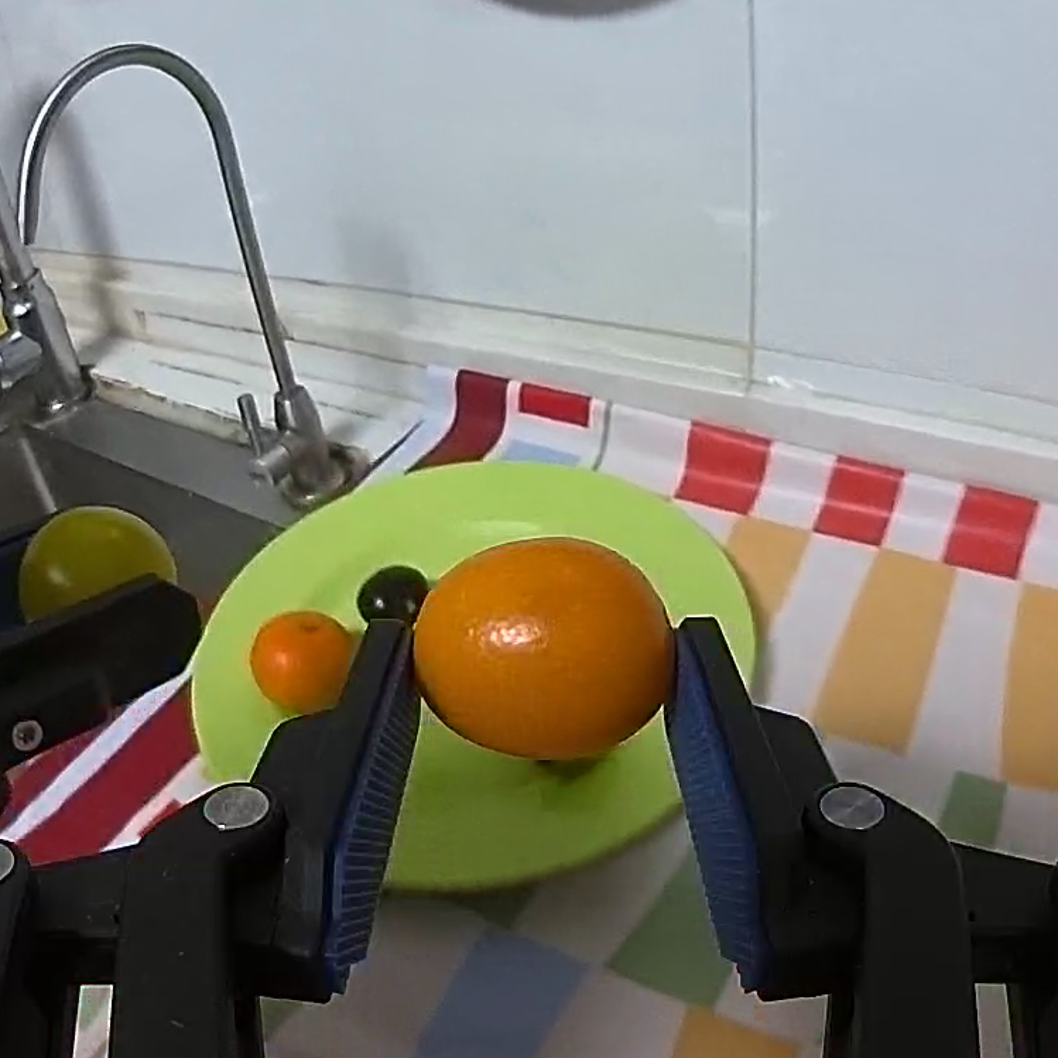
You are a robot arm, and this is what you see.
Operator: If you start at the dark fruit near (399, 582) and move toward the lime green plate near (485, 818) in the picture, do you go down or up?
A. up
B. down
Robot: B
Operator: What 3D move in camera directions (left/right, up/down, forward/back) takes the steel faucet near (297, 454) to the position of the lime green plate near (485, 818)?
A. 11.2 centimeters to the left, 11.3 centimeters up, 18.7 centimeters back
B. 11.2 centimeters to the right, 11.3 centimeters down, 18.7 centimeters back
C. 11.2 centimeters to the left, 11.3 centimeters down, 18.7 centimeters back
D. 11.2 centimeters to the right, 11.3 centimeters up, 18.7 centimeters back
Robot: B
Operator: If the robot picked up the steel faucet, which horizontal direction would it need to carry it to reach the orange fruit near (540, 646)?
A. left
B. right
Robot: B
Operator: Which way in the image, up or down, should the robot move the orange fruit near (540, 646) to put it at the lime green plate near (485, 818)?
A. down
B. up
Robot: A
